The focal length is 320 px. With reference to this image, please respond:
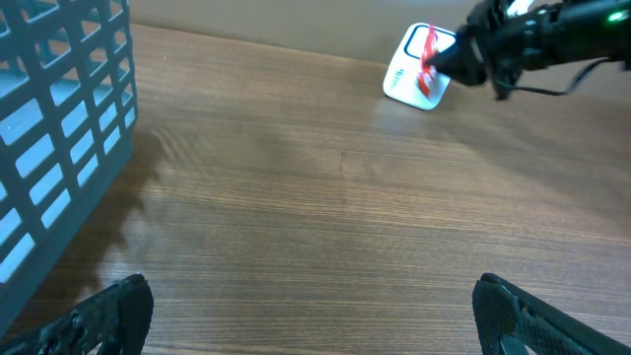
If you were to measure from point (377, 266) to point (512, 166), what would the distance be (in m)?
0.275

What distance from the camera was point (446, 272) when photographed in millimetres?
284

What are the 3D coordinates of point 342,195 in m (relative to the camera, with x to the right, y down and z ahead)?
(0.026, 0.018, 0.331)

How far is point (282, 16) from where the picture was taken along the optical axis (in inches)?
21.39

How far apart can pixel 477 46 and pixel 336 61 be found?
279 millimetres

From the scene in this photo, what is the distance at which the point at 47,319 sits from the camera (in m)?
0.204

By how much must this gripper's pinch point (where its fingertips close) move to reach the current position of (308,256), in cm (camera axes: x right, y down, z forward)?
(-0.7, 3.2, 17.6)

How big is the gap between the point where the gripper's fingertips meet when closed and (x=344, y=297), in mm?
168

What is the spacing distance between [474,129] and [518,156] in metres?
0.070

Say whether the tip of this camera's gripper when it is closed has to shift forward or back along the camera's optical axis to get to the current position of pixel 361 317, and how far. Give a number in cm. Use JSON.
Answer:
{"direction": "forward", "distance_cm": 14.6}

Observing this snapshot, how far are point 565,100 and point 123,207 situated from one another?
770 mm

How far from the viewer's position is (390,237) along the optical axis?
302 mm

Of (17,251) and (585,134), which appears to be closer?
(17,251)

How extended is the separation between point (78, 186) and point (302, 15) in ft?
1.486

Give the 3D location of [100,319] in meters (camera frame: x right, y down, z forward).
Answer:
(-0.050, 0.032, 0.073)

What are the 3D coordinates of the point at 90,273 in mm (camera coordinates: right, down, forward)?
(-165, 69, 229)

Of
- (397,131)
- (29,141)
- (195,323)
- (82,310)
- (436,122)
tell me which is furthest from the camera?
(436,122)

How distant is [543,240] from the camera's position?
1.098 feet

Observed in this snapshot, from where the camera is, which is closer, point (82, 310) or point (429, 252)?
point (82, 310)

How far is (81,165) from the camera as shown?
218 mm

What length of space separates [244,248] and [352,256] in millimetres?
93

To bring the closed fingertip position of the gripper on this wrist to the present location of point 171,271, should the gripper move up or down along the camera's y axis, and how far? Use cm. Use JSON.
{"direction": "down", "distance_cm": 3.7}

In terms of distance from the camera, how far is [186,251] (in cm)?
25.5

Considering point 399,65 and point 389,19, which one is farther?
point 389,19

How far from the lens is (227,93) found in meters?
0.435

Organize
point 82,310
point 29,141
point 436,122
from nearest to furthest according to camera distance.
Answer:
point 82,310 < point 29,141 < point 436,122

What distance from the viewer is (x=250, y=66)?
50.1 cm
